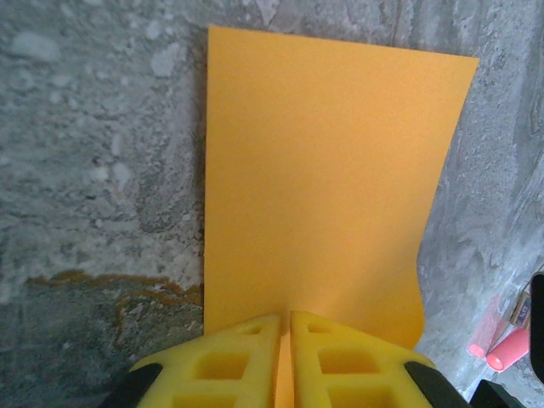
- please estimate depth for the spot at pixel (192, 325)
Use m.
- ~0.072 m.
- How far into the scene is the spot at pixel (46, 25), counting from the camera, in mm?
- ~39 mm.
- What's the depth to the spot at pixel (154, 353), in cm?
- ~6.8 cm.
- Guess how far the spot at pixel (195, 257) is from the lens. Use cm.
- ~6.6 cm.
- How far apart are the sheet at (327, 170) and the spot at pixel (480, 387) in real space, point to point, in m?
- ~0.137 m.
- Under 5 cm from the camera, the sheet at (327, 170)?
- Nope.
